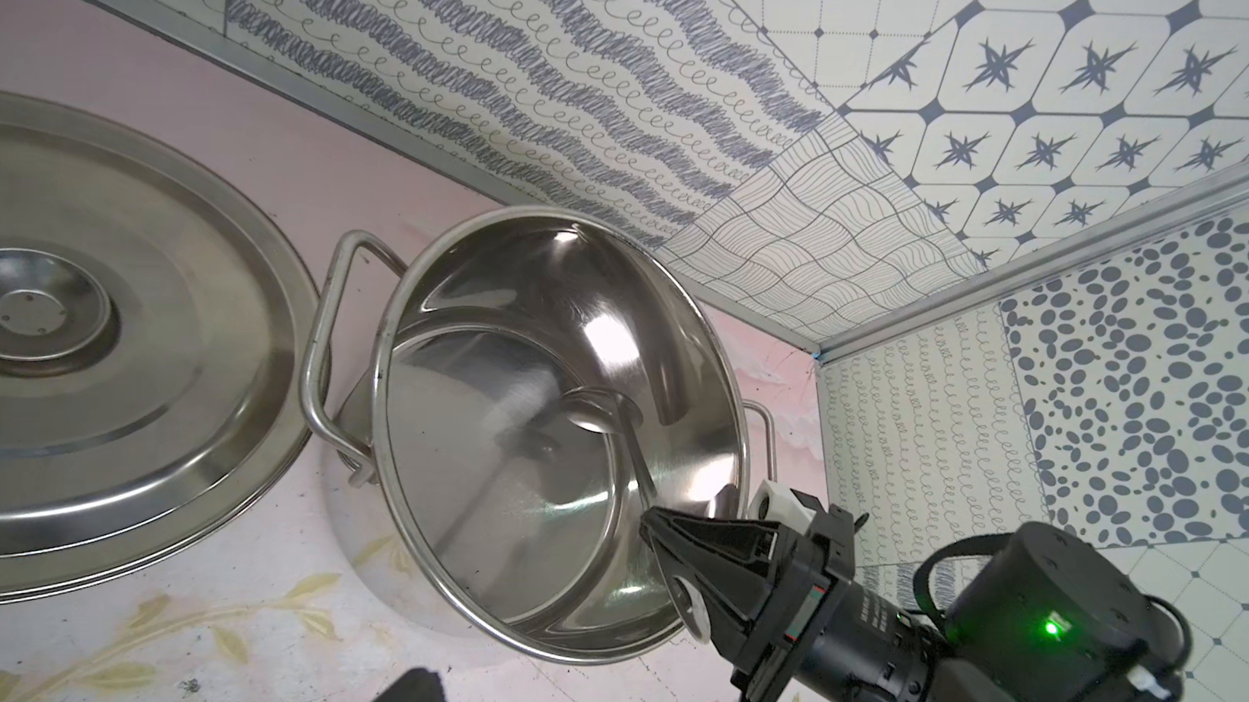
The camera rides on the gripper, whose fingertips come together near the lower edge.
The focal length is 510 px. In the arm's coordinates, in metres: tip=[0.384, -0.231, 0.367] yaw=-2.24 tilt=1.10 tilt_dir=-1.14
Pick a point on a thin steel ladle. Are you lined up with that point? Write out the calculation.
Thin steel ladle: pixel (590, 412)
Spot straight below the gripper: (324, 676)
Gap right in the picture ≈ 0.162 m
Gap up in the picture ≈ 0.216 m
Picture right, in the arm's axes = (cos(yaw), sin(yaw)) = (cos(-2.24), sin(-2.24)) = (-0.620, -0.784)
Picture up, in the arm's axes = (-sin(yaw), cos(yaw)) = (0.784, -0.620)
Move = gap right · picture right + gap up · picture up = 0.162 · (-0.620, -0.784) + 0.216 · (0.784, -0.620) = (0.069, -0.261) m
New position = tip + move = (0.384, -0.231) + (0.069, -0.261) = (0.453, -0.492) m
Distance to move = √(0.069² + (-0.261)²) = 0.270 m
Lined up (within 0.02 m)? 0.270 ≥ 0.02, so no
